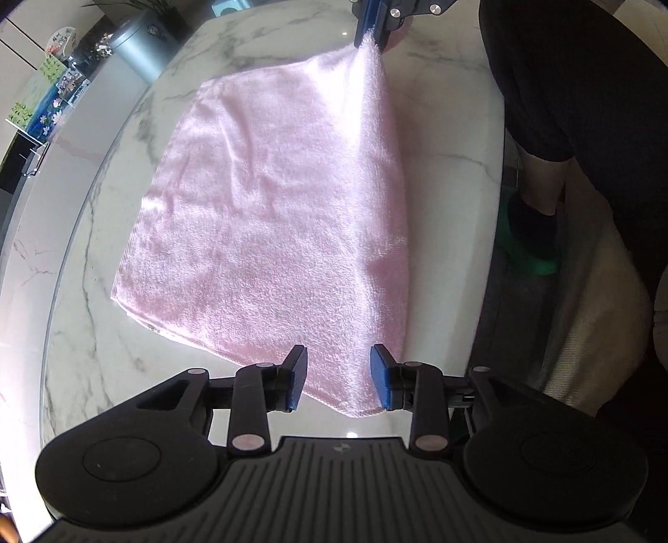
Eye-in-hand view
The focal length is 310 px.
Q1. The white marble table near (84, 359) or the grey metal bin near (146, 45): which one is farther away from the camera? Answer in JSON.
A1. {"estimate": "grey metal bin"}

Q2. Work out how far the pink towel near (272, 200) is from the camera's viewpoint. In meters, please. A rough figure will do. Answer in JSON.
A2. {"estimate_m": 0.24}

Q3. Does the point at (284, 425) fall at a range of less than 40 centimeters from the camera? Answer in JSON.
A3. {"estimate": true}

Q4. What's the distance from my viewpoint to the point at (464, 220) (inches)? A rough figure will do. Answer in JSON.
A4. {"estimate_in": 8}

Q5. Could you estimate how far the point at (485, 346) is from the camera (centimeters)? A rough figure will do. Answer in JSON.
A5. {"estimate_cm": 53}

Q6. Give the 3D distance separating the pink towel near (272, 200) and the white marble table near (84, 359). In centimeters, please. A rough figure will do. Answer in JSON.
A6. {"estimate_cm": 30}

